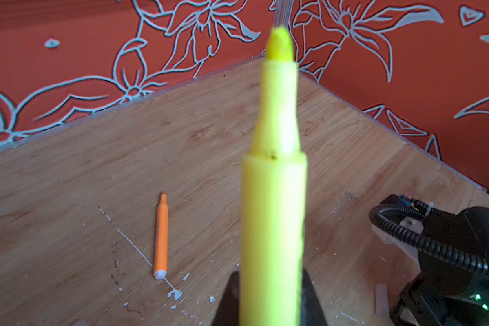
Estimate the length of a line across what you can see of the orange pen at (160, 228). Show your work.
Real size: about 11.9 cm
Endpoints: (159, 279), (162, 191)
Size in pixels = sqrt((162 - 159)^2 + (279 - 191)^2) = 88 px
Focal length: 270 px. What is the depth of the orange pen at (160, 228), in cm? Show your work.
Depth = focal length * real size / size in pixels = 270 * 11.9 / 88 = 36.5 cm
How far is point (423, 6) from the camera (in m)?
0.582
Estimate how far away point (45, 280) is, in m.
0.330
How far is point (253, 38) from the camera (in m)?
0.806
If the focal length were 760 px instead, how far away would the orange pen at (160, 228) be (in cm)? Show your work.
Depth = focal length * real size / size in pixels = 760 * 11.9 / 88 = 102.8 cm
